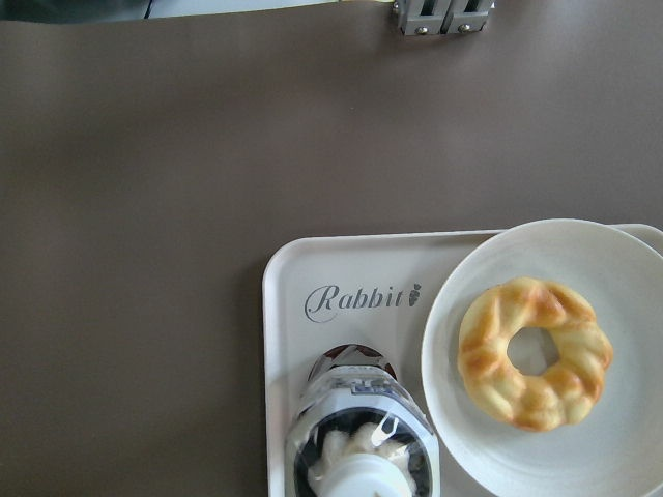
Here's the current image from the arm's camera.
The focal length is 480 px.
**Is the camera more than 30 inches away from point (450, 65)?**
No.

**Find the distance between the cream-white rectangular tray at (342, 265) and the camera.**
The camera is separated from the cream-white rectangular tray at (342, 265) by 0.362 metres.

